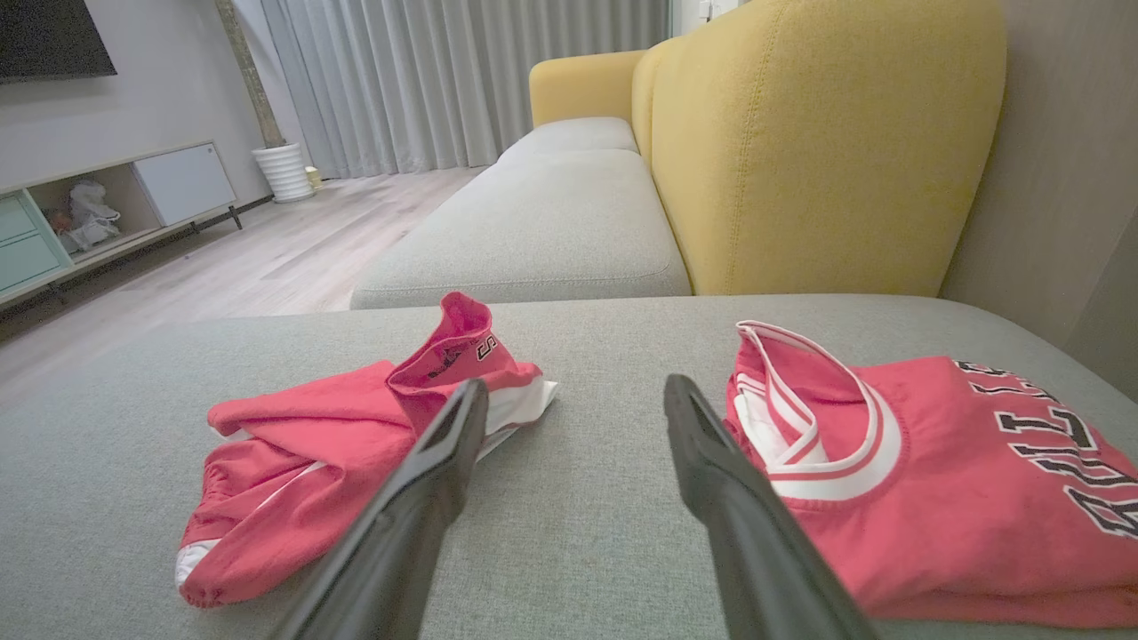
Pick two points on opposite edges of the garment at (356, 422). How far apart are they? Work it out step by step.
True size ≈ 20.2 cm
Opposite edges: (182, 537), (492, 333)
Size in pixels = sqrt((492 - 182)^2 + (537 - 333)^2) = 371 px
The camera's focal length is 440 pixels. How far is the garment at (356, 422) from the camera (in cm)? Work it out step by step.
Depth = focal length * true size / size in pixels = 440 * 20.2 / 371 = 24.0 cm
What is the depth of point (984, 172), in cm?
49.6
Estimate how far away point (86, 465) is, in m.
0.330
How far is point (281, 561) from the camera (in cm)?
21.1
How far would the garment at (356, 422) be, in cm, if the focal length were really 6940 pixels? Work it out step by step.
Depth = focal length * true size / size in pixels = 6940 * 20.2 / 371 = 377.9 cm
